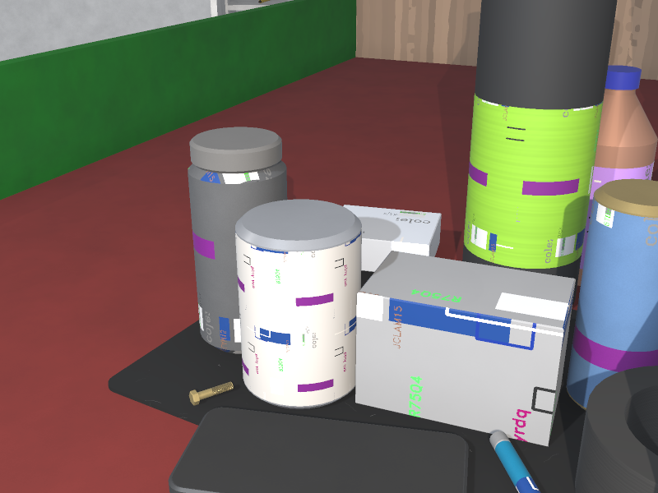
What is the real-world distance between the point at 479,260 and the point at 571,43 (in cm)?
16.6

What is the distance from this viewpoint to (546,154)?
0.516 meters

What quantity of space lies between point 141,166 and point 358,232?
0.542 m

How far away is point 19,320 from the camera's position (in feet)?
1.867

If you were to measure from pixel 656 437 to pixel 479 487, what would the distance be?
102 millimetres

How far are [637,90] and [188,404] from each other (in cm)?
109.0

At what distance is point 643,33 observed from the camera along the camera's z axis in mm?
1363

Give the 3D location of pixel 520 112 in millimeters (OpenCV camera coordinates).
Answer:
(127, -88, 510)

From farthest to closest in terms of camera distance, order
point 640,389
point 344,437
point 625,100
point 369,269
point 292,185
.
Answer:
point 292,185 → point 369,269 → point 625,100 → point 344,437 → point 640,389

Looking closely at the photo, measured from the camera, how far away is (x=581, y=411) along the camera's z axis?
0.460 meters

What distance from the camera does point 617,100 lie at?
575mm

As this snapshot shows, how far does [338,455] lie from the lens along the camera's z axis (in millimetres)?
410

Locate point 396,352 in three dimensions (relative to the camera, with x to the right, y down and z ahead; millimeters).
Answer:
(39, 61, 442)

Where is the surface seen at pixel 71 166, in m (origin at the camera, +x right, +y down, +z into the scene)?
(-0.300, -0.093, 0.897)

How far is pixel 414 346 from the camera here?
436 mm

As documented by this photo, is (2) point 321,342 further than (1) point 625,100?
No

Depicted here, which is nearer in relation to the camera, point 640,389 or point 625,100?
point 640,389

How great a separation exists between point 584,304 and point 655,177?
1.647 ft

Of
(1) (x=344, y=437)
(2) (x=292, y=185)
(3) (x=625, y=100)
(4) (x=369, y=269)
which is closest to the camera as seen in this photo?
(1) (x=344, y=437)

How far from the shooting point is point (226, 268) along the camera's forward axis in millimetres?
489

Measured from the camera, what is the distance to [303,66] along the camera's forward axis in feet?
4.584

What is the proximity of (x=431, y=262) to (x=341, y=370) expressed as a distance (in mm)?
86
